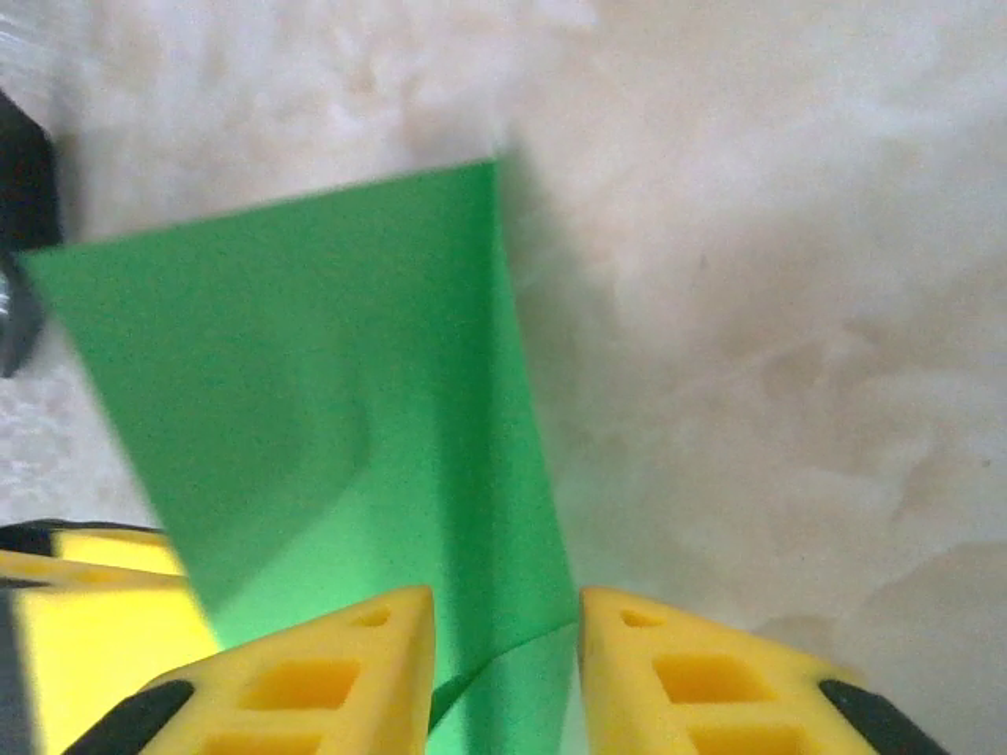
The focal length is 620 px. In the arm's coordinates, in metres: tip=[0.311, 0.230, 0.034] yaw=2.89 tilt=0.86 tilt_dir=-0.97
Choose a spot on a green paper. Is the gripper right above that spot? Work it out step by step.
Green paper: pixel (306, 365)
Spot straight below the gripper: (606, 583)
Offset right in the image ~ -0.035 m
Offset up in the image ~ 0.040 m
Image right, in the arm's axes = (cos(yaw), sin(yaw)) = (cos(2.89), sin(2.89)) = (-0.969, 0.249)
Image up, in the arm's axes = (-sin(yaw), cos(yaw)) = (-0.249, -0.969)
Move = offset right * image right + offset up * image up = -0.035 * (-0.969, 0.249) + 0.040 * (-0.249, -0.969) = (0.024, -0.047) m
New position = tip + move = (0.311, 0.230) + (0.024, -0.047) = (0.335, 0.183) m
Distance to move = sqrt(0.024**2 + (-0.047)**2) = 0.053 m
Lined up (within 0.02 m)? 0.053 >= 0.02, so no
